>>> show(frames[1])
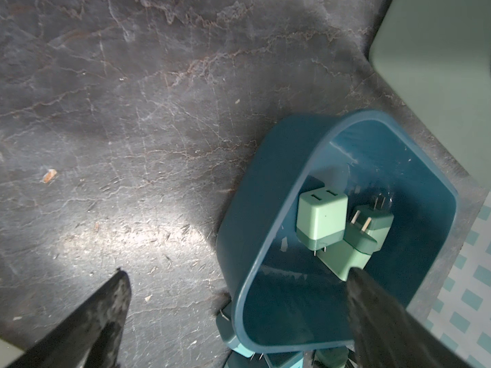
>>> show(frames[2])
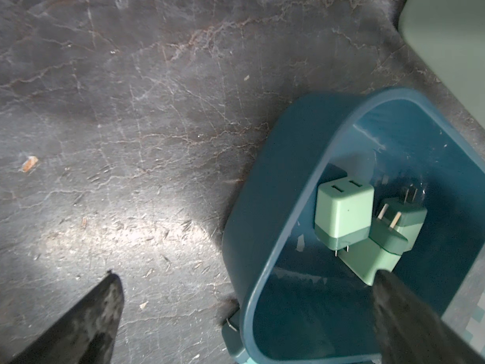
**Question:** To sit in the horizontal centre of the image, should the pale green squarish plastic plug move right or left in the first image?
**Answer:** Left.

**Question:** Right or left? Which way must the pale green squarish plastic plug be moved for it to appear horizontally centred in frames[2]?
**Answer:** Left.

